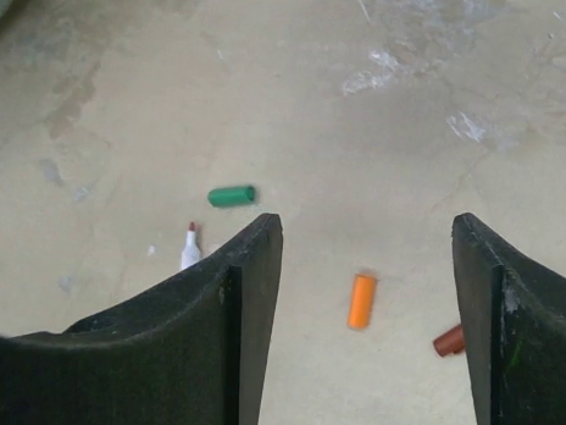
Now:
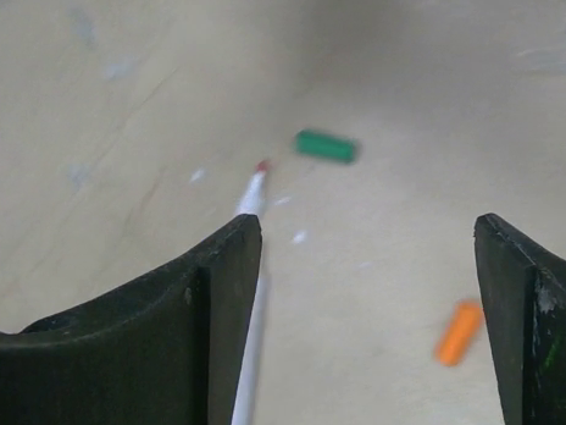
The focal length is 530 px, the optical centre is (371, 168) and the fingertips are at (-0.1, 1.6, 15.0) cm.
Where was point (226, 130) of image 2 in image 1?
[162, 209]
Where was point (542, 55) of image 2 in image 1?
[360, 77]
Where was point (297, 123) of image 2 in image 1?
[208, 187]
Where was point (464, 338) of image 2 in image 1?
[362, 305]
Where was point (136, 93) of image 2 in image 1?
[96, 205]
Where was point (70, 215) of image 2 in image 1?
[67, 315]
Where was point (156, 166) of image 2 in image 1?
[121, 254]
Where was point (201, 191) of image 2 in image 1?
[156, 260]
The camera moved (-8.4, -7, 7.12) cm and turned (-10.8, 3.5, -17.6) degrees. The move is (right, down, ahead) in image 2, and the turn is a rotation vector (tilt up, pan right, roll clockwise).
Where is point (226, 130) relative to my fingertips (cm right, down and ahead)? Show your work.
In image 1: (162, 209)
Lens distortion: small
With the camera's turn undone = (162, 209) rotated by (10.8, -3.5, 17.6) degrees = (133, 37)
Shift in x = 133 - 226 = -93 px
Pixels from centre = 133 - 371 = -238 px
Depth = (focal length × move right - pixels from centre × move ahead) / shift = (530 × (-8.4) - (-238) × 7.12) / (-93) = (-4452 - (-1694.56)) / (-93) = -2757.44 / (-93) = 29.6 cm
Right of the camera = (x - centre x) × depth / focal length = (226 - 371) × 29.6 / 530 = -8.1 cm
Down from the camera = (y - centre y) × depth / focal length = (130 - 168) × 29.6 / 530 = -2.1 cm
From the fingertips = (right, down, depth) - fingertips = (-8.1, -2.1, 29.6) - (-0.1, 1.6, 15.0) = (-8.0, -3.7, 14.6) cm
Between the fingers? no
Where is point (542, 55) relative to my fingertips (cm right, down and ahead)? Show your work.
In image 1: (360, 77)
Lens distortion: small
With the camera's turn undone = (360, 77) rotated by (10.8, -3.5, 17.6) degrees = (372, -33)
Shift in x = 372 - 542 = -170 px
Pixels from centre = 372 - 371 = 1 px
Depth = (focal length × move right - pixels from centre × move ahead) / shift = (530 × (-8.4) - 1 × 7.12) / (-170) = (-4452 - 7.12) / (-170) = -4459.12 / (-170) = 26.2 cm
Right of the camera = (x - centre x) × depth / focal length = (542 - 371) × 26.2 / 530 = 8.5 cm
Down from the camera = (y - centre y) × depth / focal length = (55 - 168) × 26.2 / 530 = -5.6 cm
From the fingertips = (right, down, depth) - fingertips = (8.5, -5.6, 26.2) - (-0.1, 1.6, 15.0) = (8.6, -7.2, 11.2) cm
Between the fingers? no
